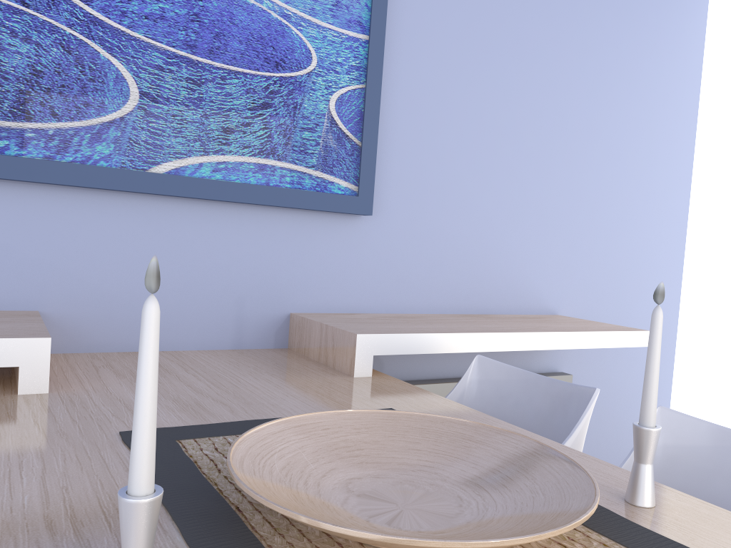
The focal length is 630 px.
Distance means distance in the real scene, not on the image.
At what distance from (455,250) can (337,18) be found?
96 cm

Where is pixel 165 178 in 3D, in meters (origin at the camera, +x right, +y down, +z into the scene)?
(-0.58, -0.28, 1.85)

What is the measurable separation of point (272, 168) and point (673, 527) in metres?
1.50

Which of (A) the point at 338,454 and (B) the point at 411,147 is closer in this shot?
(A) the point at 338,454

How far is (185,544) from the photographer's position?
755mm

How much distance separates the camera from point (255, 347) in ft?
6.90

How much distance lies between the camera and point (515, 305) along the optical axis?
2684mm

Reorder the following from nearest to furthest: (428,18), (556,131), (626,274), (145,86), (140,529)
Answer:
1. (140,529)
2. (145,86)
3. (428,18)
4. (556,131)
5. (626,274)

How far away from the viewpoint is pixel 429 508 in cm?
88

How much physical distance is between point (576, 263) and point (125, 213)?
1.94 meters

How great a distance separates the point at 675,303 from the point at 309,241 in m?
2.10

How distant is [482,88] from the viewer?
250cm

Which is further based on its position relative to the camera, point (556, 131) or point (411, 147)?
point (556, 131)

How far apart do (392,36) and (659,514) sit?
1.84 meters

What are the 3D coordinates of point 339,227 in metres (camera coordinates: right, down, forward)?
(-0.09, -0.16, 2.23)

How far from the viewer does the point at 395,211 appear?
2.34 m

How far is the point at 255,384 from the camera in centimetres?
159

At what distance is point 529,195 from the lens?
2.67 meters

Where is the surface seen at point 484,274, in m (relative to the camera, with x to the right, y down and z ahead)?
(0.48, 0.00, 2.58)

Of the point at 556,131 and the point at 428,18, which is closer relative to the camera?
the point at 428,18

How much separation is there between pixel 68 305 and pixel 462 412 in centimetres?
115

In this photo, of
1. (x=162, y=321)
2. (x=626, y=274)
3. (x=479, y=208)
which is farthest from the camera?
(x=626, y=274)

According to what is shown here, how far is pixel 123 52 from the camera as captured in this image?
1.76 metres
